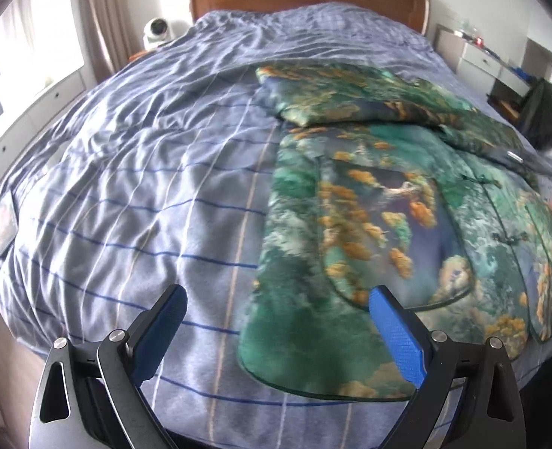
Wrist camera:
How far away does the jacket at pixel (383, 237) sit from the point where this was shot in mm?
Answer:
about 163 mm
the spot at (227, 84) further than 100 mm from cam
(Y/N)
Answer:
Y
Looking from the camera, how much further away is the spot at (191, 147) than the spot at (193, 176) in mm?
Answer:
about 40 mm
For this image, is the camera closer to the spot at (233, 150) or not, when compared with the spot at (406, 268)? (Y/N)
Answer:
N
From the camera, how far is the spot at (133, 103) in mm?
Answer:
about 354 mm
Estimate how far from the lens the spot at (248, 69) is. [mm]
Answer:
about 373 mm
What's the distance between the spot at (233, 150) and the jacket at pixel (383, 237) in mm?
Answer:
about 182 mm
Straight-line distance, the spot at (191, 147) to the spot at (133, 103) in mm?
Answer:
about 257 mm
